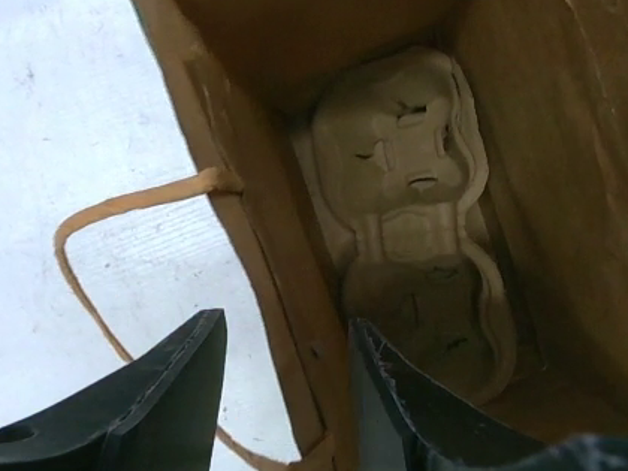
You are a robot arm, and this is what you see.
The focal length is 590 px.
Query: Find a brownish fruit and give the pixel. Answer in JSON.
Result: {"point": null}
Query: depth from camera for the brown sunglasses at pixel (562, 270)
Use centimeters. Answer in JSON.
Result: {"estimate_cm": null}
